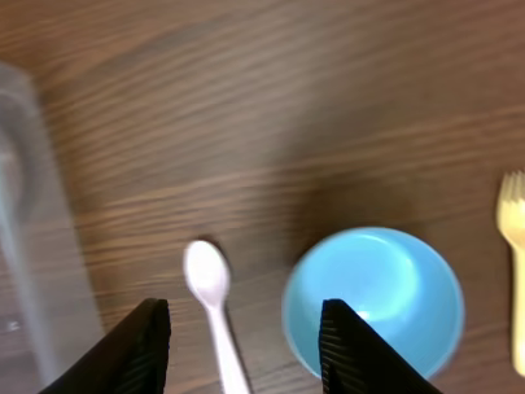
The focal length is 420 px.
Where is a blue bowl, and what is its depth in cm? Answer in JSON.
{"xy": [373, 267], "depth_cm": 32.7}
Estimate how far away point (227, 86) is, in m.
0.326
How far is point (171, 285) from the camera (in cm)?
34.7
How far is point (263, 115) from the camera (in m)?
0.326
